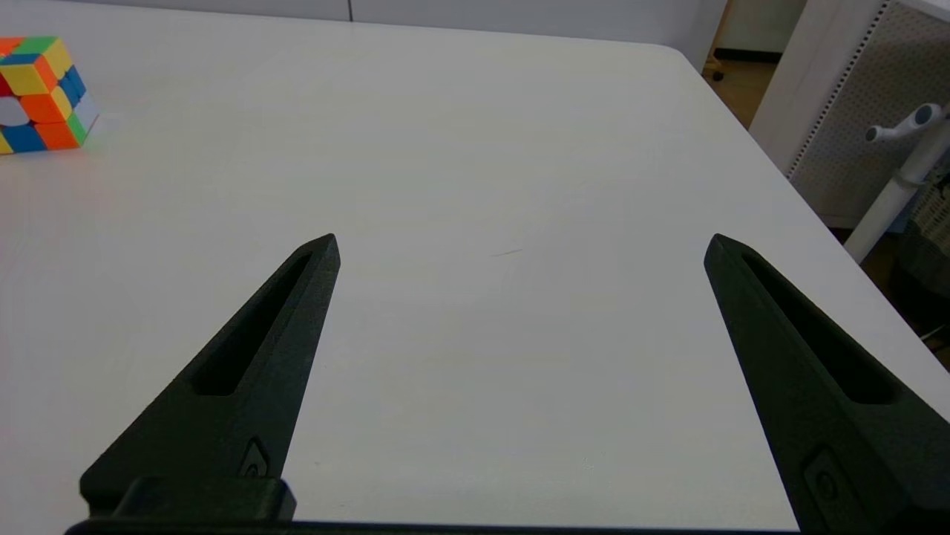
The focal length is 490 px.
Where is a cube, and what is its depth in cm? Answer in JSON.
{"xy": [47, 108], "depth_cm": 33.0}
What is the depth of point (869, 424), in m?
0.073
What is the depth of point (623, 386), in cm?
23.0
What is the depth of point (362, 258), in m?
0.280
